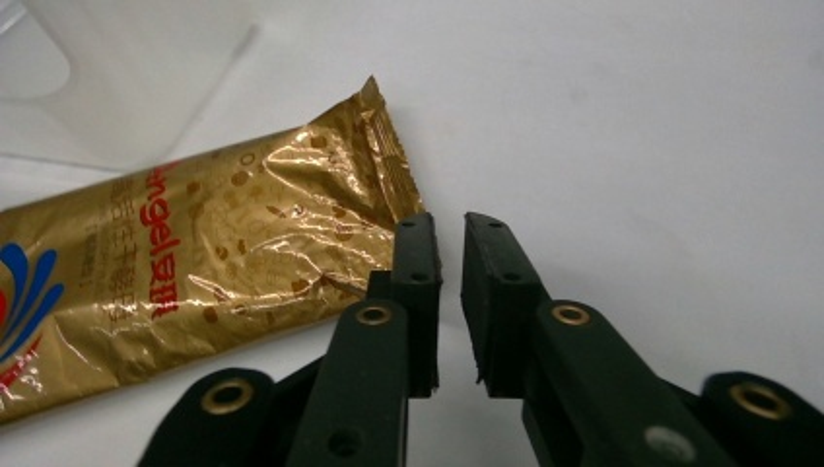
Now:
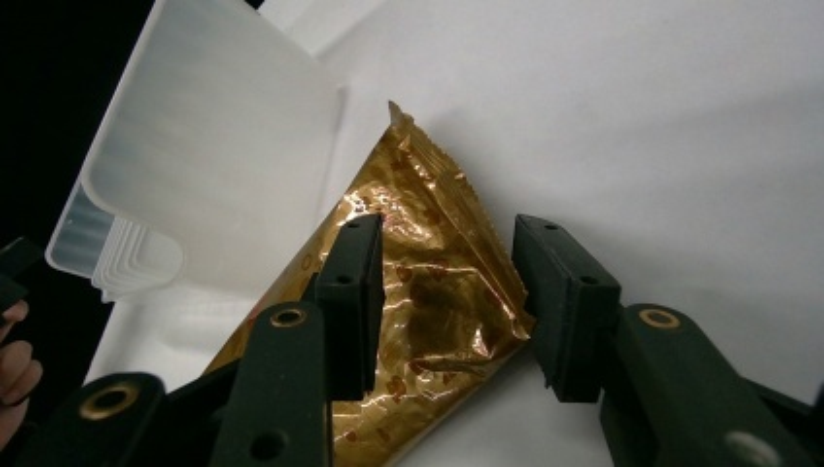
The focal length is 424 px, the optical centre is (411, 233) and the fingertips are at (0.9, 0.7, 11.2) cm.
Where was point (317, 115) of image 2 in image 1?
[222, 38]
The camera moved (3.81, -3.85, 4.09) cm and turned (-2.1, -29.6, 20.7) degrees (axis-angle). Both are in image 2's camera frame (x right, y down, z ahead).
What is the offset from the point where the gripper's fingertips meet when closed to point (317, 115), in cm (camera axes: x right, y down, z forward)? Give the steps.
In image 1: (222, 38)
Lens distortion: small
With the camera's turn undone = (222, 38) rotated by (2.1, 29.6, -20.7) degrees = (395, 77)
Parallax in x = 395 - 317 = 78 px
Pixels from centre = 395 - 411 = -16 px
Depth = (focal length * move right - pixels from centre * move ahead) / parallax = (424 * 3.81 - (-16) * 4.09) / 78 = (1615.44 - (-65.44)) / 78 = 1680.88 / 78 = 21.5 cm
Right of the camera = (x - centre x) * depth / focal length = (317 - 411) * 21.5 / 424 = -4.8 cm
Down from the camera = (y - centre y) * depth / focal length = (115 - 233) * 21.5 / 424 = -6.0 cm
From the fingertips = (right, down, depth) - fingertips = (-4.8, -6.0, 21.5) - (0.9, 0.7, 11.2) = (-5.7, -6.7, 10.3) cm
Between the fingers? no
